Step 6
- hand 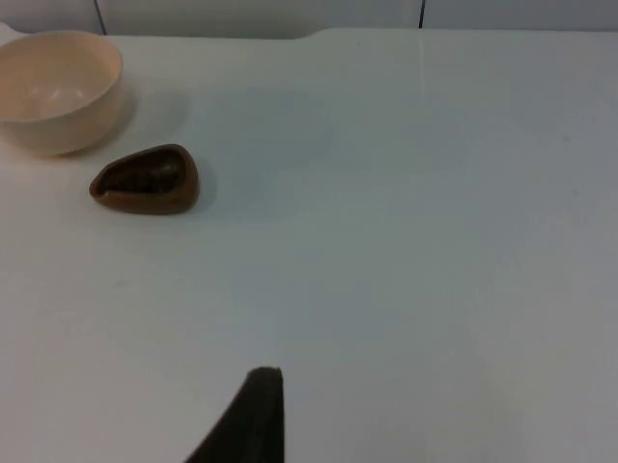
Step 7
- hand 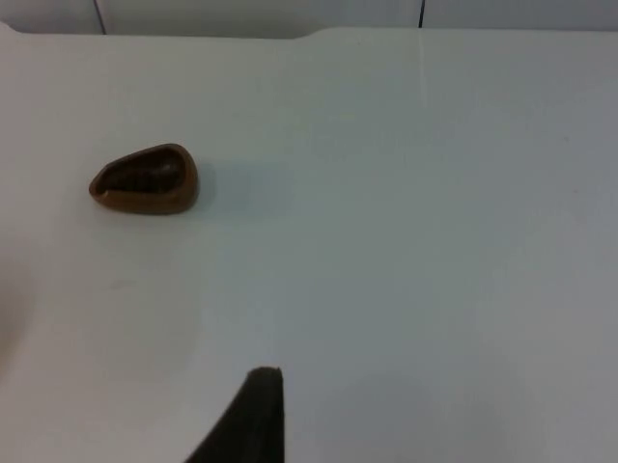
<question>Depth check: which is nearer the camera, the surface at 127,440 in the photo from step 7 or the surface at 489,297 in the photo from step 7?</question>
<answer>the surface at 127,440 in the photo from step 7</answer>
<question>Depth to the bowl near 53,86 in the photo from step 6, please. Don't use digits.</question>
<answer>sixty-three centimetres</answer>
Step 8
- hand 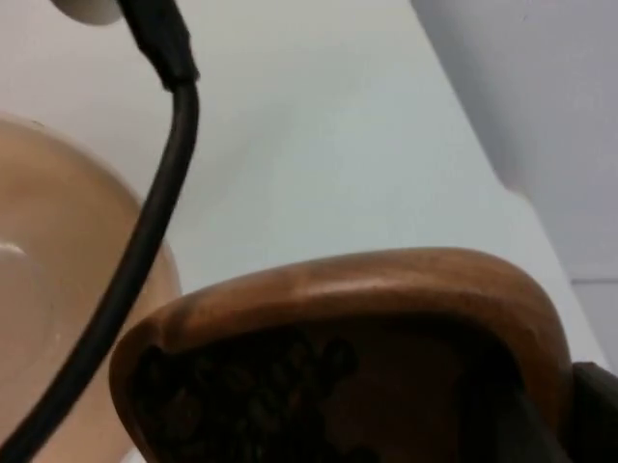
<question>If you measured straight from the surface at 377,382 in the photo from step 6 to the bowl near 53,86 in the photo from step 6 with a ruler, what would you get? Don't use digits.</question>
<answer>forty-six centimetres</answer>
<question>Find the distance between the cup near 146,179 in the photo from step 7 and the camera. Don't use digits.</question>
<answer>fifty-three centimetres</answer>
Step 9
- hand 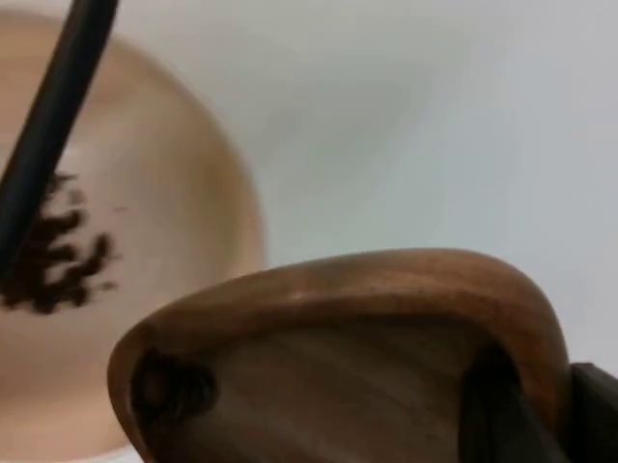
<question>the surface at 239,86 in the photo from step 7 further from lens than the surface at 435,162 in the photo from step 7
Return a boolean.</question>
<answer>true</answer>
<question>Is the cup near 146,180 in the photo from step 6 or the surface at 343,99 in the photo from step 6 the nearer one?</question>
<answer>the cup near 146,180 in the photo from step 6</answer>
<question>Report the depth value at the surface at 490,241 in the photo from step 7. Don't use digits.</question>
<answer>fifty centimetres</answer>
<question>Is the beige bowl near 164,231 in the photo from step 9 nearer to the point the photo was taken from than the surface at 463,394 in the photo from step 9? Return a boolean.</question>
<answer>false</answer>
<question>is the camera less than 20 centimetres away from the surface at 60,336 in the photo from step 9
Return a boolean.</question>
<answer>false</answer>
